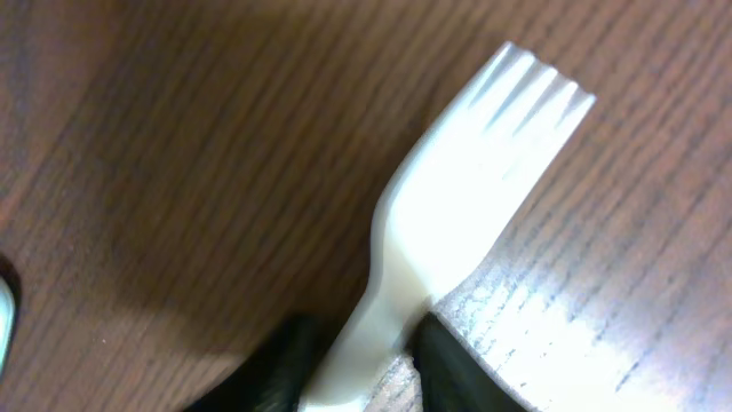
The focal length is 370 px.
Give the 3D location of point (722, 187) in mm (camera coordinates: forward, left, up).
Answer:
(89, -87, 4)

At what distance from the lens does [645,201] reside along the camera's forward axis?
3.53 inches

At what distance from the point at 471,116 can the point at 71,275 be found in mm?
107

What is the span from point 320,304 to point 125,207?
54 mm

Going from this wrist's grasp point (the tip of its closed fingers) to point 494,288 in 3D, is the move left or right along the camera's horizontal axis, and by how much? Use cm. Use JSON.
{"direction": "right", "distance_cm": 3.4}

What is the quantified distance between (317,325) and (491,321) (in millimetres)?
45

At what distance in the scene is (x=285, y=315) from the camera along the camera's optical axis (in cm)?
9.6

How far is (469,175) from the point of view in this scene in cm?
8.4

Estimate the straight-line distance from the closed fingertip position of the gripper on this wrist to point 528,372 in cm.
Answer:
4.6

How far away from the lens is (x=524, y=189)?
0.087 metres

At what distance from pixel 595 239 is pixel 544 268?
0.014m

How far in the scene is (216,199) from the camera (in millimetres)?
90

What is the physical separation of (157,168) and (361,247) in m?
0.053

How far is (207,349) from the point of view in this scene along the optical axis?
9.9 centimetres

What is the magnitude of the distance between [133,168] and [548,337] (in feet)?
0.370

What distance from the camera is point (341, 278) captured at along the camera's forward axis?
9.4cm

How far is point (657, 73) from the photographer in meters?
0.083

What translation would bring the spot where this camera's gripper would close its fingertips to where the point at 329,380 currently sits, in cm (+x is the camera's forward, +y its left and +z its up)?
(0.3, 0.8, -1.1)

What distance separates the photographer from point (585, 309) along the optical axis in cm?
9.5

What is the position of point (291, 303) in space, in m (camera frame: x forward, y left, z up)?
(0.095, 0.018, -0.026)

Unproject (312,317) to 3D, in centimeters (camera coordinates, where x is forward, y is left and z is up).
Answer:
(9.6, 1.3, -2.9)
